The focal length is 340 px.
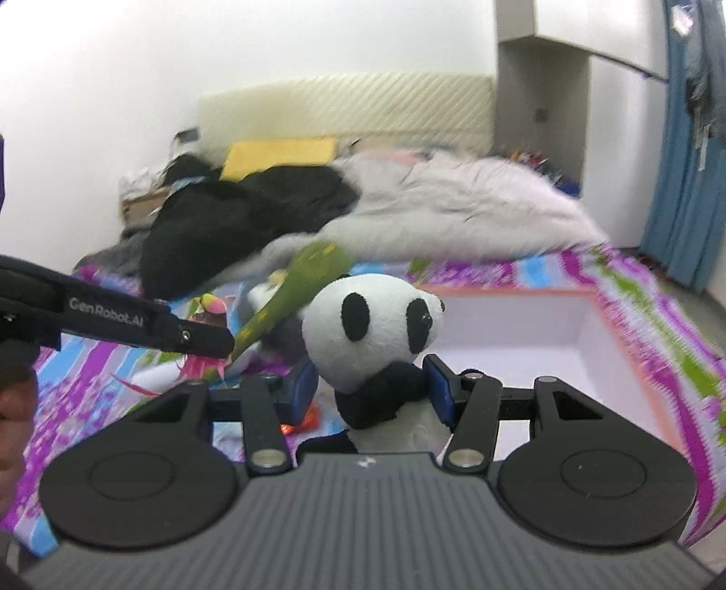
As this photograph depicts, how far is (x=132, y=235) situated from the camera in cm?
98.9

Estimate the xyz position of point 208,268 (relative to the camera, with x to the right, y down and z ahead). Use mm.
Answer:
(-368, -28, 709)

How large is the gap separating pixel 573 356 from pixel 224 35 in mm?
2312

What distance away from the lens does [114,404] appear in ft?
1.416

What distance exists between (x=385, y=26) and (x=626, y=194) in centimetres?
183.4

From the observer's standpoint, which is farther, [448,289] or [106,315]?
[448,289]

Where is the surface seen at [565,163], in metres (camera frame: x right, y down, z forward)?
(1.210, -0.725, 1.734)

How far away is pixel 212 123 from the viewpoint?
175.5 centimetres

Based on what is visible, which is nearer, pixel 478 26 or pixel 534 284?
pixel 534 284

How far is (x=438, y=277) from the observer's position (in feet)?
2.419

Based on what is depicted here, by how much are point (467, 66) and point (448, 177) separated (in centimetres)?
112.0

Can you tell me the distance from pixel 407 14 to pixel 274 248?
176.9 centimetres

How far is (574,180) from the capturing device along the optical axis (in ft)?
5.501

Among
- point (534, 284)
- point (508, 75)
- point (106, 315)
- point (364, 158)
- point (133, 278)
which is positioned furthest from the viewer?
point (508, 75)

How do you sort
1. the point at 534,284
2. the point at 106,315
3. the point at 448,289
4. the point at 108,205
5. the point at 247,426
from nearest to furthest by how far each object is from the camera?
the point at 247,426
the point at 106,315
the point at 448,289
the point at 534,284
the point at 108,205

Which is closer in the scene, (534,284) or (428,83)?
(534,284)

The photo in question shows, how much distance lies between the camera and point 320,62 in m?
1.681

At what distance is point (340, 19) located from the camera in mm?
1549

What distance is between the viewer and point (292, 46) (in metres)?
1.620

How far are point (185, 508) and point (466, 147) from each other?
2122 millimetres

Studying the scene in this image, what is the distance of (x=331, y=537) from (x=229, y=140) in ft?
7.065

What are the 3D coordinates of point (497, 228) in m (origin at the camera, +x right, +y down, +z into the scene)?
(0.336, -0.137, 0.832)

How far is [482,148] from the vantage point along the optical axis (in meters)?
1.892
